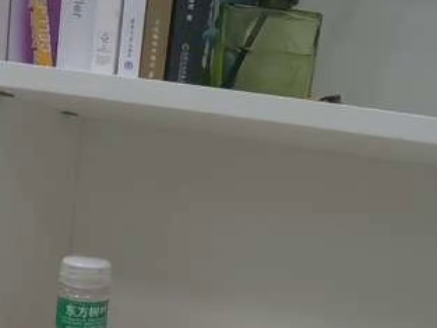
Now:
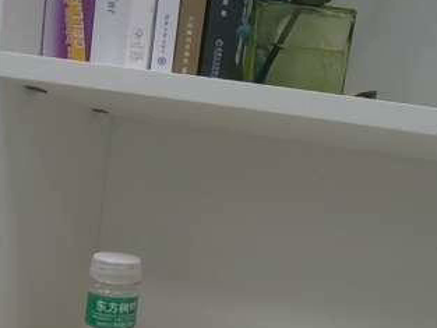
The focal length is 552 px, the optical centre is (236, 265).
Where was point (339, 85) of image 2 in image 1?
[307, 88]
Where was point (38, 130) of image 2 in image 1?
[5, 134]
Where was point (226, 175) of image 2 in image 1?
[198, 176]
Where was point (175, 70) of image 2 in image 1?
[142, 74]
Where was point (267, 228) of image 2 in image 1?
[239, 228]
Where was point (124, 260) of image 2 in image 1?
[94, 264]
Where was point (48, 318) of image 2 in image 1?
[19, 322]
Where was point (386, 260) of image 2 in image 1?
[356, 259]
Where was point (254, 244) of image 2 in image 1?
[227, 245]
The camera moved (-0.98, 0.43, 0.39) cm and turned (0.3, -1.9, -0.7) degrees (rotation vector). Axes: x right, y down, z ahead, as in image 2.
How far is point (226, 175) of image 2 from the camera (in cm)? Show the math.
In image 1: (198, 176)
Lens distortion: small
With the camera's turn undone = (198, 176) rotated by (-0.3, 1.9, 0.7) degrees = (217, 179)
Parallax in x = 217 − 226 = -9 px, too small to triangulate
Estimated depth ≈ 62.7 cm
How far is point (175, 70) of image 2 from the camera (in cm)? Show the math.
In image 1: (142, 74)
Lens distortion: small
With the camera's turn undone = (142, 74) rotated by (-0.3, 1.9, 0.7) degrees = (163, 77)
Parallax in x = 163 − 175 = -12 px
Pixels from centre = 163 − 236 = -73 px
Depth = (focal length × move right − pixels from centre × move ahead) ÷ parallax = (552 × (-0.98) − (-73) × 0.39) ÷ (-12) = (-540.96 − (-28.47)) ÷ (-12) = -512.49 ÷ (-12) = 42.7 cm
